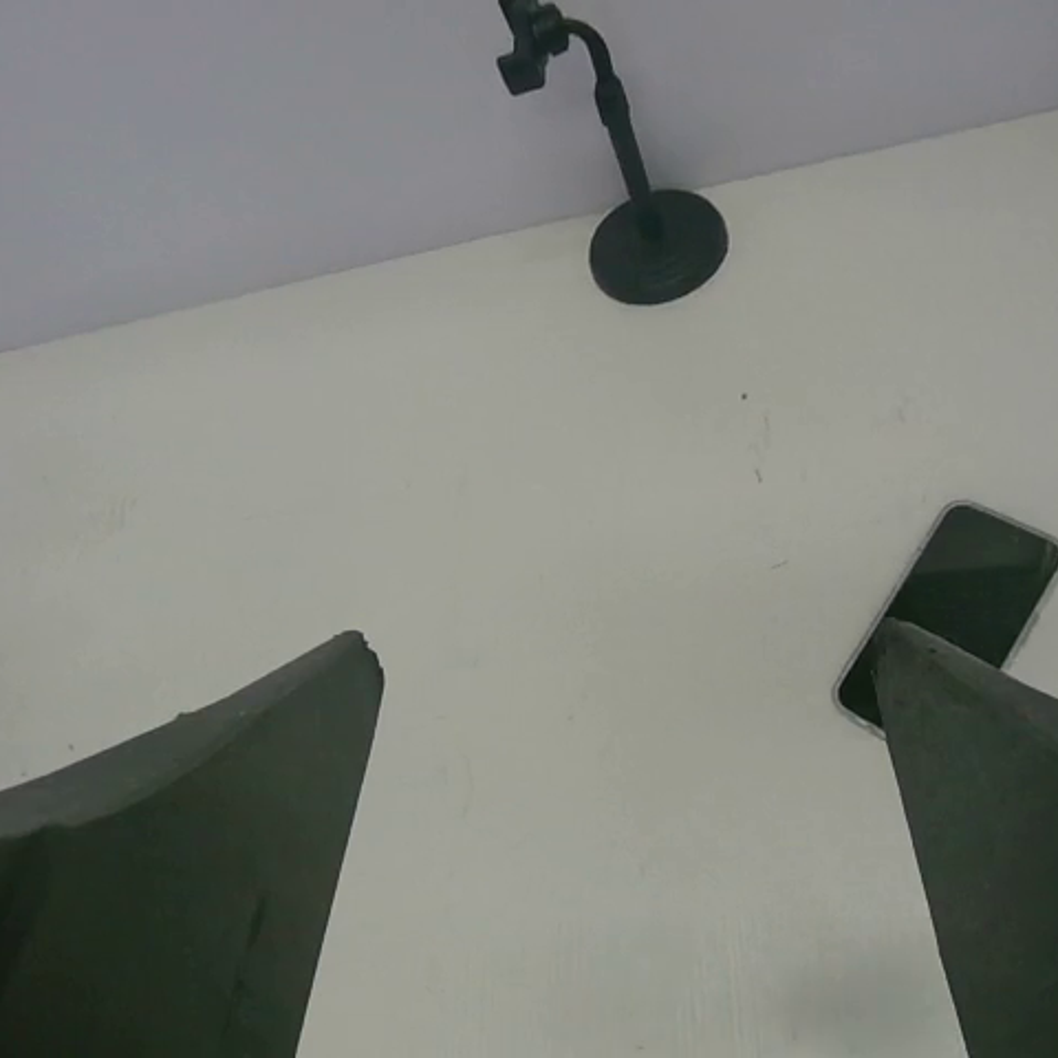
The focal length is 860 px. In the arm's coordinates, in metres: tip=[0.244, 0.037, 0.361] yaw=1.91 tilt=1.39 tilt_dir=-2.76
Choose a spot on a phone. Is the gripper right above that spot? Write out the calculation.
Phone: at (962, 602)
Spot straight below the gripper: (805, 883)
Offset right in the picture ~ 0.102 m
Offset up in the picture ~ 0.143 m
Picture right, in the arm's axes = (cos(yaw), sin(yaw)) = (cos(1.91), sin(1.91)) = (-0.333, 0.943)
Picture up, in the arm's axes = (-sin(yaw), cos(yaw)) = (-0.943, -0.333)
Move = offset right * picture right + offset up * picture up = 0.102 * (-0.333, 0.943) + 0.143 * (-0.943, -0.333) = (-0.169, 0.049) m
Target = tip + move = (0.244, 0.037) + (-0.169, 0.049) = (0.075, 0.086) m
Distance to move = sqrt((-0.169)**2 + 0.049**2) = 0.176 m
Lined up (within 0.02 m)? 0.176 >= 0.02, so no
